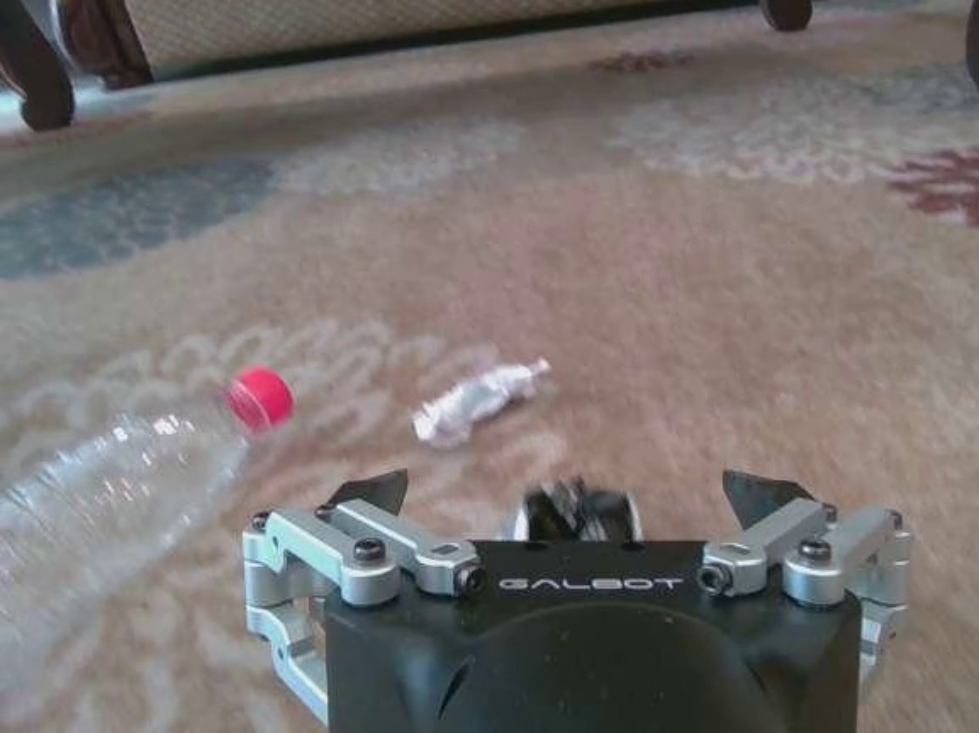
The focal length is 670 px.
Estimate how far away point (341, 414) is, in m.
0.374
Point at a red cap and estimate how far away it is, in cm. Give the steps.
Position in the image: (258, 394)
Opposite edges: (238, 375), (282, 420)
Size in the image = √((282 − 238)² + (420 − 375)²) = 63 px
True size ≈ 3.2 cm
Distance = focal length × true size / size in the image = 670 × 3.2 / 63 = 34.0 cm
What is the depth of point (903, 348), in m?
0.364
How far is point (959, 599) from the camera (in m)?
0.233
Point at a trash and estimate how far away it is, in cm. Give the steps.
Position in the image: (443, 419)
Opposite edges: (420, 437), (546, 363)
Size in the image = √((546 − 420)² + (437 − 363)²) = 146 px
True size ≈ 8.0 cm
Distance = focal length × true size / size in the image = 670 × 8.0 / 146 = 36.7 cm
